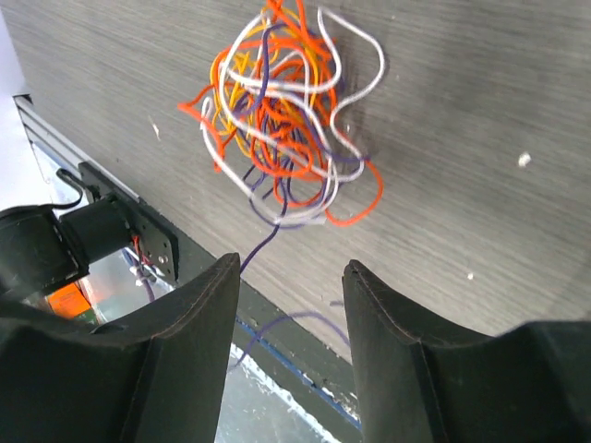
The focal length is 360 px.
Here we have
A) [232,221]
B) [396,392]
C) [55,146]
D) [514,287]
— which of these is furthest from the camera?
[55,146]

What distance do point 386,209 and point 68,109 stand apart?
416 millimetres

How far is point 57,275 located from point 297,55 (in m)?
0.316

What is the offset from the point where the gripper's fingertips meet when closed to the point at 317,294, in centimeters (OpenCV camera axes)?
(1.7, 3.5, 11.1)

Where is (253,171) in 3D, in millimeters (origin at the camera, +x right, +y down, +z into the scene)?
(-30, -34, 248)

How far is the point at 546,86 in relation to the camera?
12.4 centimetres

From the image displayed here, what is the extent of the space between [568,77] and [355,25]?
0.085 m

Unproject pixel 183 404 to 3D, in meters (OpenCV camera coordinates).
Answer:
(-0.024, 0.039, 0.077)

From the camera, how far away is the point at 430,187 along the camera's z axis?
168mm

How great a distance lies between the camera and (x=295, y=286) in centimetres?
27.3

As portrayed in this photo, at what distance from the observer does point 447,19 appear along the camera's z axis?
5.31 inches

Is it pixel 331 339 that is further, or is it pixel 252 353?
pixel 252 353

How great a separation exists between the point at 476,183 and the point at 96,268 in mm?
676

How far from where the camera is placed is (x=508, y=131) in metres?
0.137

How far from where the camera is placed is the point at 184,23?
23.1 centimetres

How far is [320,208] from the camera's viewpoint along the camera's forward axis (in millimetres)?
217

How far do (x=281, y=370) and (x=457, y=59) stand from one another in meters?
0.300

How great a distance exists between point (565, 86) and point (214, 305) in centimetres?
13.5

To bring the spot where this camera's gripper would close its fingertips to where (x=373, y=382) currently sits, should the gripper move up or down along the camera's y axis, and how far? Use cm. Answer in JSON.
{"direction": "down", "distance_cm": 2.3}

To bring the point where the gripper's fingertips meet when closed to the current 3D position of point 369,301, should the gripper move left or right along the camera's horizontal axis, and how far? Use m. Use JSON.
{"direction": "right", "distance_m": 0.022}

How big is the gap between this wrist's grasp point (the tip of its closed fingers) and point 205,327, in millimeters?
60

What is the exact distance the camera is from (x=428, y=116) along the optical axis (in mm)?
155

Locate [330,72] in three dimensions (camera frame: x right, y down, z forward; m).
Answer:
(0.016, -0.071, 0.171)

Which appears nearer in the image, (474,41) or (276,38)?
(474,41)

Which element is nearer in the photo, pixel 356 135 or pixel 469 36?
pixel 469 36

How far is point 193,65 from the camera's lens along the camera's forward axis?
0.243 metres

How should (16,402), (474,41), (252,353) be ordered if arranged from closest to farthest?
(16,402)
(474,41)
(252,353)
